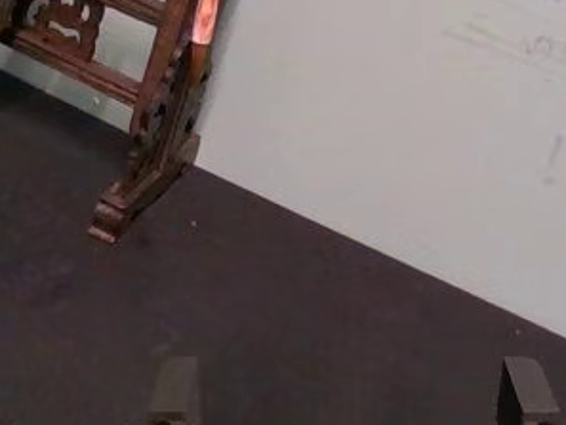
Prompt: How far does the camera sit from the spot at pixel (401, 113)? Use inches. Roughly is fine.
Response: 16

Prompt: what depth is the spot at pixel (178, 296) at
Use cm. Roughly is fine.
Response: 35

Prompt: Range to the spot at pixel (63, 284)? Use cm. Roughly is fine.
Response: 34

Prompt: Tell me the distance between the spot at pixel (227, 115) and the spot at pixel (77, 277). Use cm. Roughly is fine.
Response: 14

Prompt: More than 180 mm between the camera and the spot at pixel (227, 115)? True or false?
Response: true

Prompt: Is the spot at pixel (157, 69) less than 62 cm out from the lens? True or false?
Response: true

